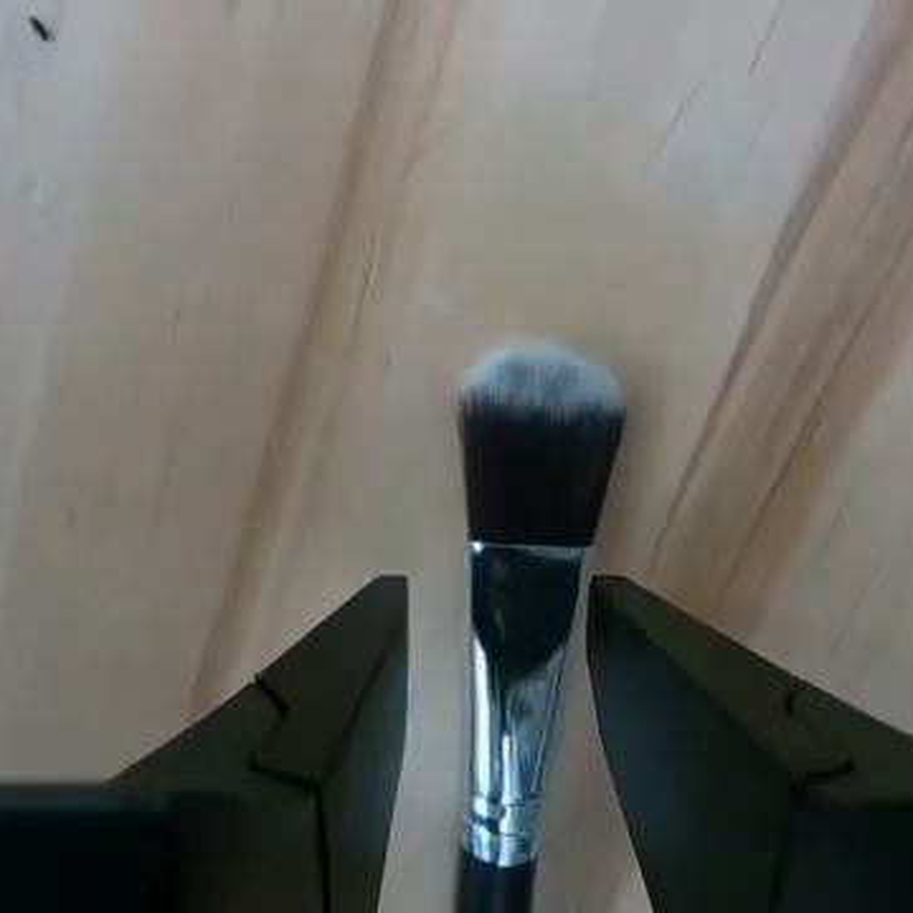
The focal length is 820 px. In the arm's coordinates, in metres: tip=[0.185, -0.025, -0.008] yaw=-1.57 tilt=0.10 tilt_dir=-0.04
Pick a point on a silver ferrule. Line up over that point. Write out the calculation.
Silver ferrule: at (521, 574)
Where the gripper would land: (506, 607)
Gap right in the picture ≈ 0.001 m
Gap up in the picture ≈ 0.005 m
Picture right, in the arm's axes = (cos(yaw), sin(yaw)) = (cos(-1.57), sin(-1.57)) = (0.001, -1.000)
Picture up, in the arm's axes = (-sin(yaw), cos(yaw)) = (1.000, 0.001)
Move = gap right * picture right + gap up * picture up = 0.001 * (0.001, -1.000) + 0.005 * (1.000, 0.001) = (0.005, -0.001) m
Target = tip + move = (0.185, -0.025) + (0.005, -0.001) = (0.190, -0.026) m
Length of the move = sqrt(0.005^2 + (-0.001)^2) = 0.005 m
Already lined up (within 0.02 m)? 0.005 < 0.02, so yes
